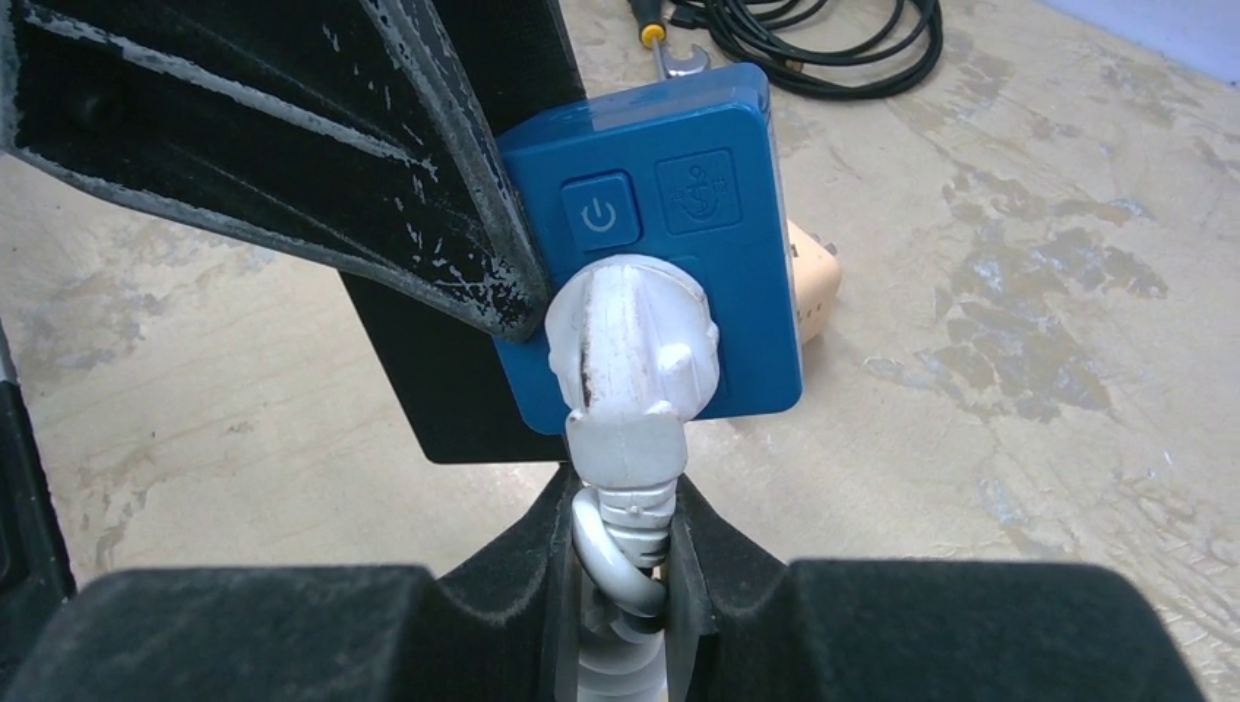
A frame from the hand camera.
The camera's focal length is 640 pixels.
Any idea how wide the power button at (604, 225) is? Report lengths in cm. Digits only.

1.2

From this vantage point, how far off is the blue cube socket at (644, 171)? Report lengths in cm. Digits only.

10.5

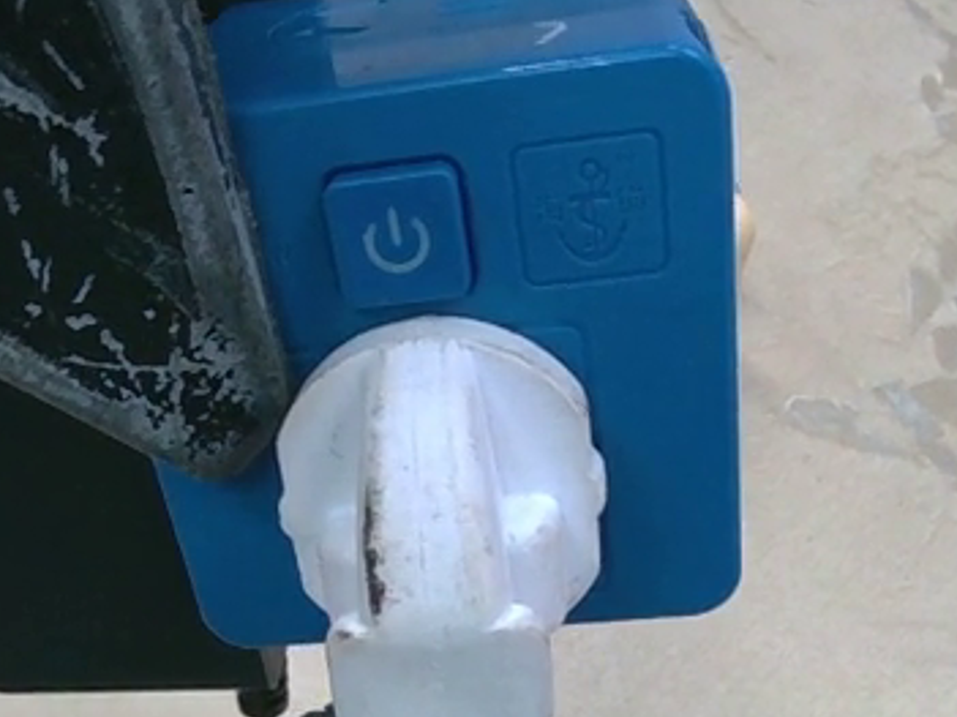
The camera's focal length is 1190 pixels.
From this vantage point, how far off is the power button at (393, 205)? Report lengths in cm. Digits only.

10.2

